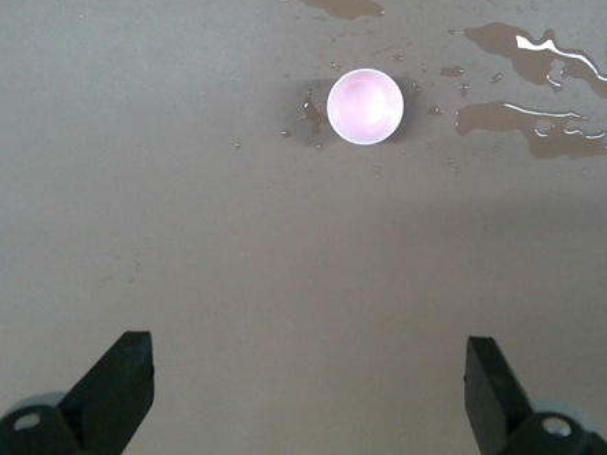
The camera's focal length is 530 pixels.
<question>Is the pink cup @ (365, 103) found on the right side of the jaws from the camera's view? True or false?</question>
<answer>true</answer>
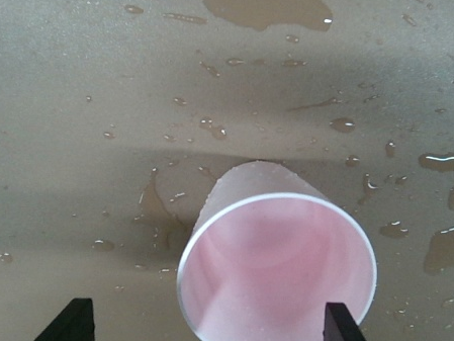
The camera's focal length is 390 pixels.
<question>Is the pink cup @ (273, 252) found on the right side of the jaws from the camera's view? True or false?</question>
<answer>true</answer>
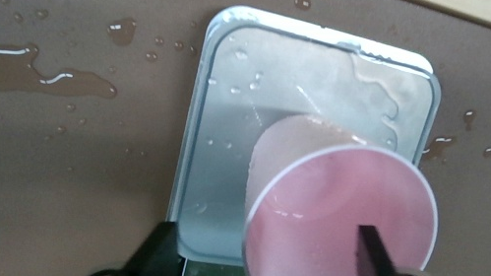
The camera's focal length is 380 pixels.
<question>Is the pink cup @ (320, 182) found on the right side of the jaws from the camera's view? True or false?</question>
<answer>true</answer>
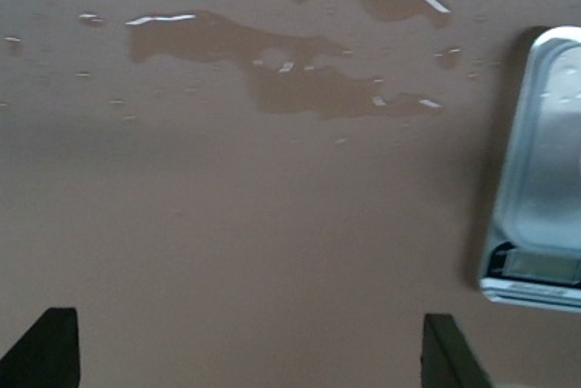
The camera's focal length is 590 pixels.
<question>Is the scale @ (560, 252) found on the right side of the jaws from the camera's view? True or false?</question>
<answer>true</answer>
